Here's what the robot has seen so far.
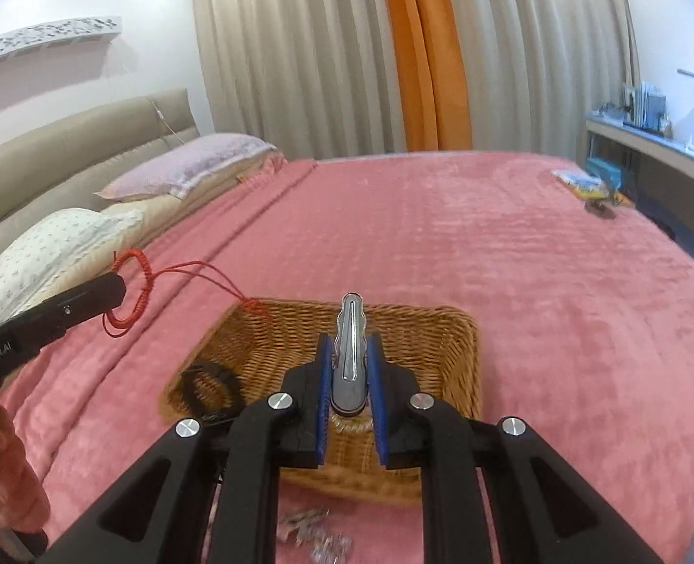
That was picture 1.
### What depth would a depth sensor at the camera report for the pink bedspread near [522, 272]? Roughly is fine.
Approx. 16 in

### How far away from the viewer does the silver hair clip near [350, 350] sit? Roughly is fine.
Approx. 5 in

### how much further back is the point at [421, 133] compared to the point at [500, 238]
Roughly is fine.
Approx. 46 in

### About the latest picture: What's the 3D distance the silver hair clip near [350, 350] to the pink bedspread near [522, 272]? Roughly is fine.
Approx. 16 in

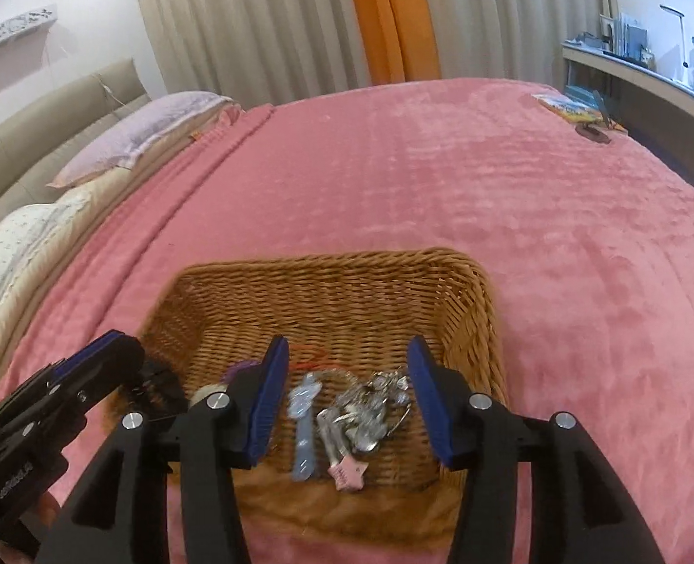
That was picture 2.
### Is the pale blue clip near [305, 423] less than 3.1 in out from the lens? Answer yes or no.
No

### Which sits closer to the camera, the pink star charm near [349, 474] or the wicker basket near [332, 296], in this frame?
The pink star charm

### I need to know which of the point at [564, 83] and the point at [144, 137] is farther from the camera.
The point at [564, 83]

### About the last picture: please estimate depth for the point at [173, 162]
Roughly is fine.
Approx. 30 in

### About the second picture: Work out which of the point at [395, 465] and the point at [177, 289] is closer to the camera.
The point at [395, 465]

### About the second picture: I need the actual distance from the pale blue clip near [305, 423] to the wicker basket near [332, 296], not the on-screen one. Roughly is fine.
Approx. 4 in

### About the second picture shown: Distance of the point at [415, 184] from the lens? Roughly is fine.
Approx. 16 in

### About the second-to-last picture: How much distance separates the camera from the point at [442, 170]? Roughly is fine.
Approx. 37 in

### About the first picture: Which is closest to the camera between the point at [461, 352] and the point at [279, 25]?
The point at [461, 352]

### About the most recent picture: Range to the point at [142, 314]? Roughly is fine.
Approx. 13 in

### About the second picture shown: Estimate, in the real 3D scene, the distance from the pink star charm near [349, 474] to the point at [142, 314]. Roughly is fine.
Approx. 13 in

